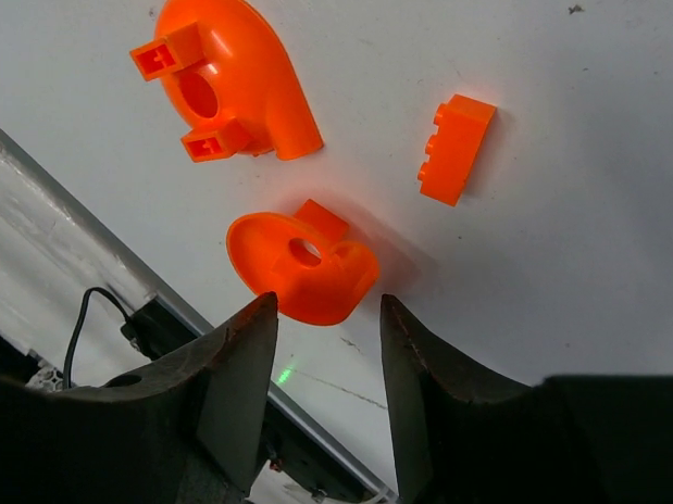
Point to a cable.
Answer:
[86, 300]

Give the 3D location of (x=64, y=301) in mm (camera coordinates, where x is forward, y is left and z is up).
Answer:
(384, 244, -45)

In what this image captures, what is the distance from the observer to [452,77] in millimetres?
91

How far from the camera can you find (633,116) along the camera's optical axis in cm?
8.0

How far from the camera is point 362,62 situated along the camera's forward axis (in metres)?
0.10

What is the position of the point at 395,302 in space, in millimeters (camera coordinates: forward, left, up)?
(131, -18, -16)

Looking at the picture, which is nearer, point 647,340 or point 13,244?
point 647,340

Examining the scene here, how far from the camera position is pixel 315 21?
0.319ft

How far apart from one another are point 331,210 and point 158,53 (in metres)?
0.06

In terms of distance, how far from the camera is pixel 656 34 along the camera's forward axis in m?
0.07

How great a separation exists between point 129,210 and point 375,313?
0.13m

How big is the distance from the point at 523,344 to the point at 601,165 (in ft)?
0.22

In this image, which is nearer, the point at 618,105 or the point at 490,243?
the point at 618,105

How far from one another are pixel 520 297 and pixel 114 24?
14.5 cm

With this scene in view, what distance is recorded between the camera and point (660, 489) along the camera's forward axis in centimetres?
2.9

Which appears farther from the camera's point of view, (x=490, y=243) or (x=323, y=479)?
(x=323, y=479)

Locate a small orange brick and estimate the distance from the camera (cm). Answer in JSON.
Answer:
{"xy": [457, 147], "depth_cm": 9.4}

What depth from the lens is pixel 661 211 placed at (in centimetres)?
8.9

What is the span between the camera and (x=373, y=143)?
11.2 centimetres
